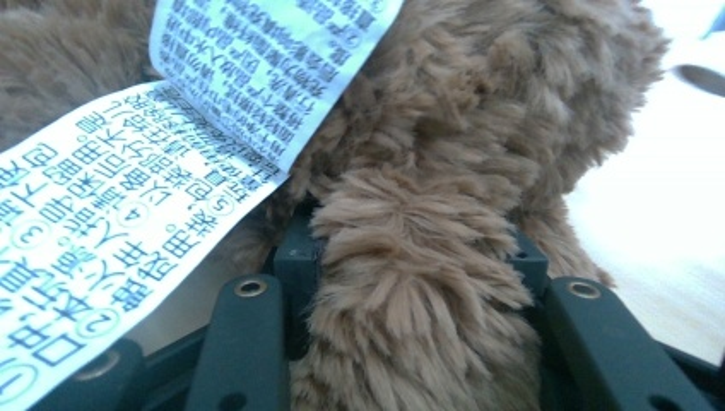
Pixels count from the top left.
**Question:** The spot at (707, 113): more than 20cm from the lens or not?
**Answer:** Yes

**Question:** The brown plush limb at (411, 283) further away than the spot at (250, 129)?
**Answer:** No

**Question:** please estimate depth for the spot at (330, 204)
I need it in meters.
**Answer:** 0.077m

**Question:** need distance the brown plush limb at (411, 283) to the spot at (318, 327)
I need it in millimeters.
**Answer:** 19mm

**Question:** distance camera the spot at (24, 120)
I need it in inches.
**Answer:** 4.2in

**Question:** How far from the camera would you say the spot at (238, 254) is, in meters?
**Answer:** 0.097m

